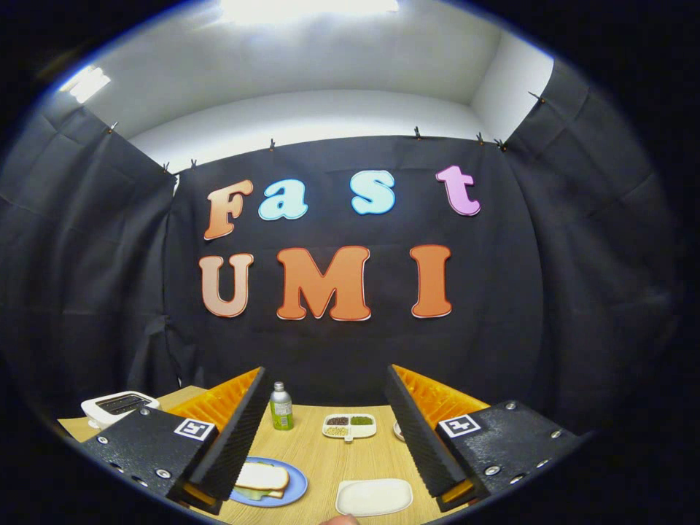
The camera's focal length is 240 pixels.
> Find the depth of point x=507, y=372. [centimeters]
Approximately 73 centimeters
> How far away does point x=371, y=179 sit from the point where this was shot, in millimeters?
Approximately 996 millimeters
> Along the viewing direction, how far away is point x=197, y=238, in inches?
Approximately 41 inches
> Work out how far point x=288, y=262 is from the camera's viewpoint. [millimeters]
Approximately 920 millimeters
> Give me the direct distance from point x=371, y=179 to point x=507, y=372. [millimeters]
Approximately 1111 millimeters
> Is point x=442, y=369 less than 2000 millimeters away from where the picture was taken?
Yes
